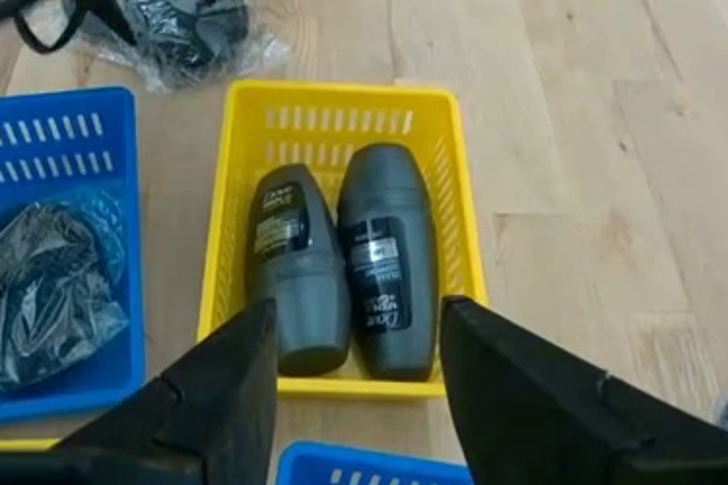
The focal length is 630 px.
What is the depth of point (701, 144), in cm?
37.4
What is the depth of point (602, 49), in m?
0.414
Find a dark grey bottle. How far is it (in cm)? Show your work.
Location: (296, 262)
Opposite edges: (247, 276), (343, 264)
Size in pixels = sqrt((343 - 247)^2 + (276 - 264)^2) = 97 px
Physical size ≈ 4.3 cm
Distance = focal length * physical size / size in pixels = 630 * 4.3 / 97 = 27.9 cm
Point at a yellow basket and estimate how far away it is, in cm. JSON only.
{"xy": [296, 123], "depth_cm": 32.2}
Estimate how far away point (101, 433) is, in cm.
6.0
